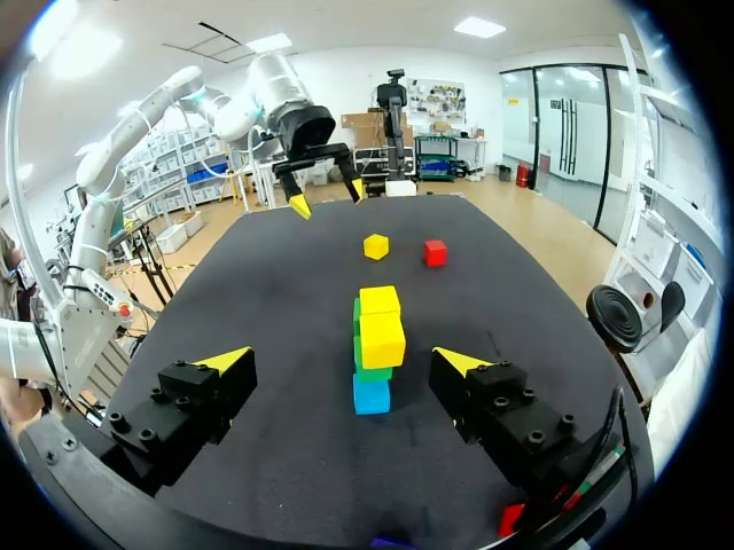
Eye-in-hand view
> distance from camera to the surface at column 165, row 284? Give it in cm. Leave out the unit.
119.3
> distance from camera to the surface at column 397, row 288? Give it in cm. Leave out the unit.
34.0
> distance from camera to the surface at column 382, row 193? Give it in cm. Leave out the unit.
297.0
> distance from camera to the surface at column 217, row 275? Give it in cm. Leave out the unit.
41.1
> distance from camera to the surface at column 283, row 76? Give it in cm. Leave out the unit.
33.1
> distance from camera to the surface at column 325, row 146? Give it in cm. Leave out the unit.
36.9
